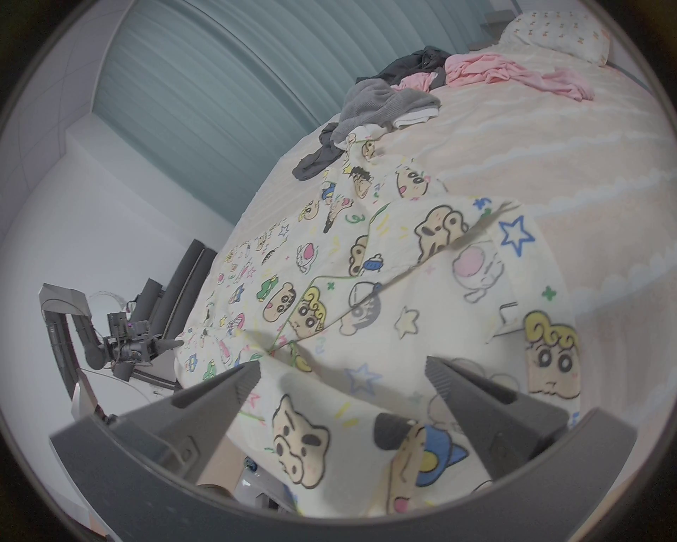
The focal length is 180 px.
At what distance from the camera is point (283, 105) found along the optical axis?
105.9 centimetres

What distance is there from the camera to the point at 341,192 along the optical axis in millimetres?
232

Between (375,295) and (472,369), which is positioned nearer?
(472,369)

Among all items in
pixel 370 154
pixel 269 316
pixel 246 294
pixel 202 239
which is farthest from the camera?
pixel 202 239

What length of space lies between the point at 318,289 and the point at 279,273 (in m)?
0.115

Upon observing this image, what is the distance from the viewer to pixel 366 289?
0.140 m

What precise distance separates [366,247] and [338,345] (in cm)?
8.8

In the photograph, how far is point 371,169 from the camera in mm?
230

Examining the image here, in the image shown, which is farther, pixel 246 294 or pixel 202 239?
pixel 202 239

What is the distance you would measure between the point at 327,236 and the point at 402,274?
0.367 ft

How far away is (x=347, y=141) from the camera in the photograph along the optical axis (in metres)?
0.265

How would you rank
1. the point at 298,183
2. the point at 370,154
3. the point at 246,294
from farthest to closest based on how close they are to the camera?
the point at 298,183 → the point at 246,294 → the point at 370,154

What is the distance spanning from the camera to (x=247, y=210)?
2.604 feet

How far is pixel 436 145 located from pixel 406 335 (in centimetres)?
23.5

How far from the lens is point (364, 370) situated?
0.374 feet

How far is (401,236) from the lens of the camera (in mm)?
142

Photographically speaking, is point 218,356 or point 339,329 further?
point 218,356

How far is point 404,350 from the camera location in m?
0.103

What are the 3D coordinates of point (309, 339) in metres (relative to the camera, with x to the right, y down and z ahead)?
(-0.025, 0.062, 0.157)

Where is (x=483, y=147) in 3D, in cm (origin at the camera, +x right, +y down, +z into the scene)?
(16.2, -13.6, 14.3)

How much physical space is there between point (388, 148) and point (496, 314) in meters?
0.298

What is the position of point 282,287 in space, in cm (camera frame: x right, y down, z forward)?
(-7.1, 2.1, 22.6)

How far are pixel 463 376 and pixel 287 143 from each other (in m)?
1.763
